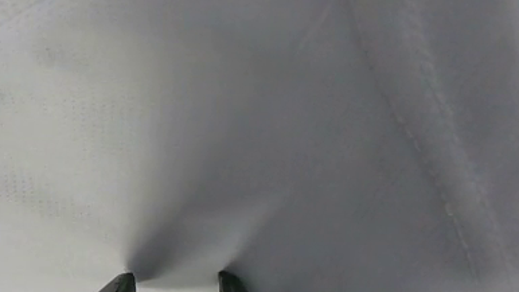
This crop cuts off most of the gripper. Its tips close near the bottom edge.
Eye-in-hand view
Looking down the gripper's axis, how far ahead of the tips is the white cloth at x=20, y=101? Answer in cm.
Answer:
About 0.7 cm.
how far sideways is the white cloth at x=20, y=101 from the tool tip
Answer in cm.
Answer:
Approximately 3.1 cm to the left.
